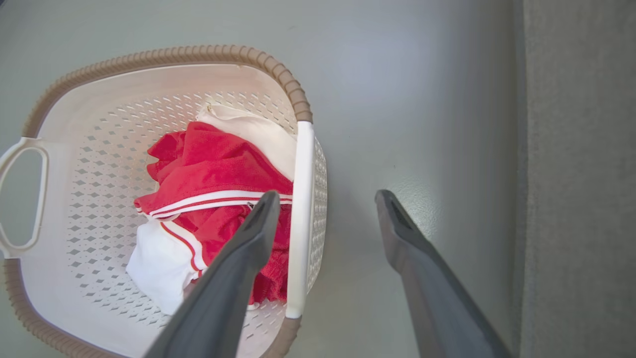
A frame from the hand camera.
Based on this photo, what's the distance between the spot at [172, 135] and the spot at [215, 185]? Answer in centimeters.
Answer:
around 10.8 cm
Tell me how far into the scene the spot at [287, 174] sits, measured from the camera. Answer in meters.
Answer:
around 0.233 m
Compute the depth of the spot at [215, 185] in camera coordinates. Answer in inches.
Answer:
around 8.3 in
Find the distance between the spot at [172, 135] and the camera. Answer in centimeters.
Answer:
around 26.8 cm
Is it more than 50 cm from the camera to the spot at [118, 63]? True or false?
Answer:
false
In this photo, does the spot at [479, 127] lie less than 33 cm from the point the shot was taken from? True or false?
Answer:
true
